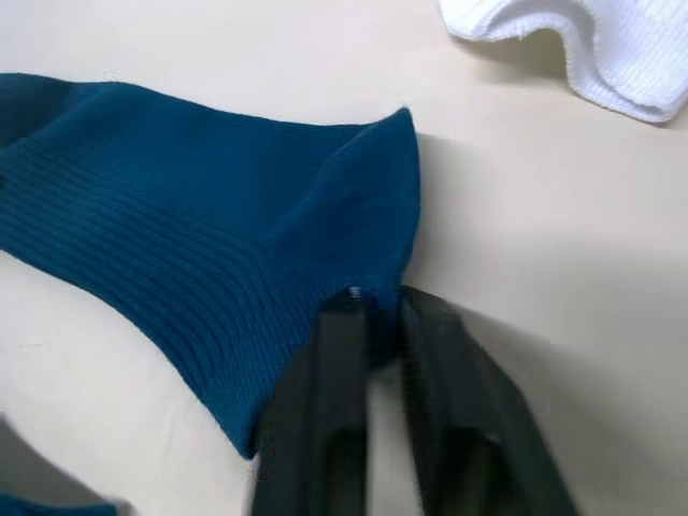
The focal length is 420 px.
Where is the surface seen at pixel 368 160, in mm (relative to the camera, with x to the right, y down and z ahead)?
(7, -27, 117)

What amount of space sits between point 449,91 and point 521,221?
49 millimetres

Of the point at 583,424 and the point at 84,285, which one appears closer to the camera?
the point at 583,424

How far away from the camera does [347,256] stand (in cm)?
10.7

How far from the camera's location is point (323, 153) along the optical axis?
12.7 centimetres

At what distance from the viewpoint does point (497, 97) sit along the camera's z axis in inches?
4.96

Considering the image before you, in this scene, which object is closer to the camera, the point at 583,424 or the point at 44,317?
the point at 583,424

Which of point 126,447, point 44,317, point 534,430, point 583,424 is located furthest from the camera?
point 44,317

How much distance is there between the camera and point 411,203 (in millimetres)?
111

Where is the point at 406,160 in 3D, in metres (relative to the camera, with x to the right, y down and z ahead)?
(0.018, -0.027, 0.116)

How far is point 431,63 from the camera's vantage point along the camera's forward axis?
13.7 centimetres

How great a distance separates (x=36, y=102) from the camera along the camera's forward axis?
17.3 centimetres

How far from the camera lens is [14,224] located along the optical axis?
14.4 centimetres

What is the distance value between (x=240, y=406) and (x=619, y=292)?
0.311ft

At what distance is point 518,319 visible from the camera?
100 millimetres

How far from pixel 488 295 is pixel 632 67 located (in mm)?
74

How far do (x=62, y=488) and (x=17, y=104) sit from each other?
0.501 feet

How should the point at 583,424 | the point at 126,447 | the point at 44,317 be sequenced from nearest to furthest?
the point at 583,424 → the point at 126,447 → the point at 44,317

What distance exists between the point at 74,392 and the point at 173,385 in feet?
0.116

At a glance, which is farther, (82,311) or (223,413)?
(82,311)

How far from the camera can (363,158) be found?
11.7cm

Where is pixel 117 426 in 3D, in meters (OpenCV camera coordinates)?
(-0.063, 0.047, 0.115)
